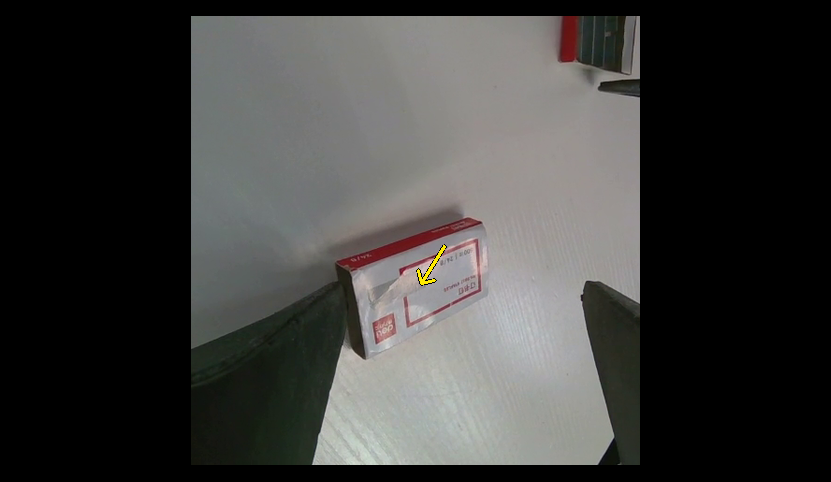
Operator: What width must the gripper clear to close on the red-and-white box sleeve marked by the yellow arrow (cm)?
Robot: 3.8cm
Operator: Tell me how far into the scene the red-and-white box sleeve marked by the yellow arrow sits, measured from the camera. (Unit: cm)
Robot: 16.4cm
